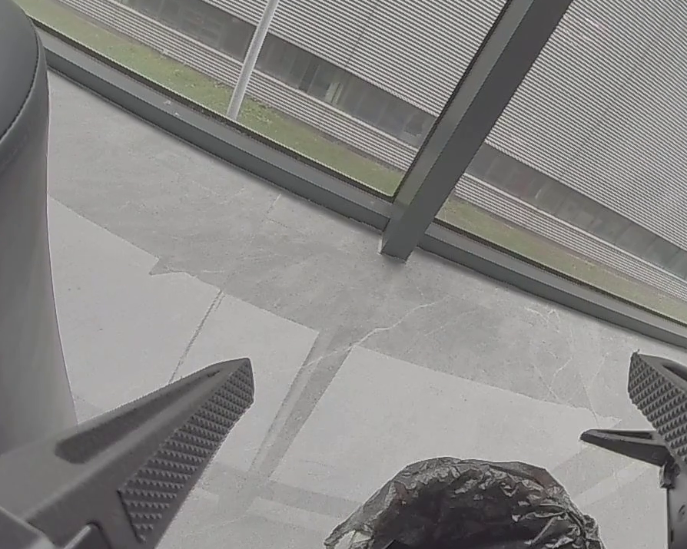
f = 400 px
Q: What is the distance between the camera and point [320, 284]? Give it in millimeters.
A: About 779 millimeters
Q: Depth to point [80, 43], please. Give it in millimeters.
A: About 865 millimeters
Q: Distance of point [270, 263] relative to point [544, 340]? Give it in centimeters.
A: About 66.0 centimeters
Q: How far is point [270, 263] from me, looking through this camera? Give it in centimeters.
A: About 76.4 centimeters
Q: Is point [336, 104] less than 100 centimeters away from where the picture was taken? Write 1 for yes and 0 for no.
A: 1
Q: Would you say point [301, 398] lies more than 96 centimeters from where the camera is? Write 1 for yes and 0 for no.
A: 0
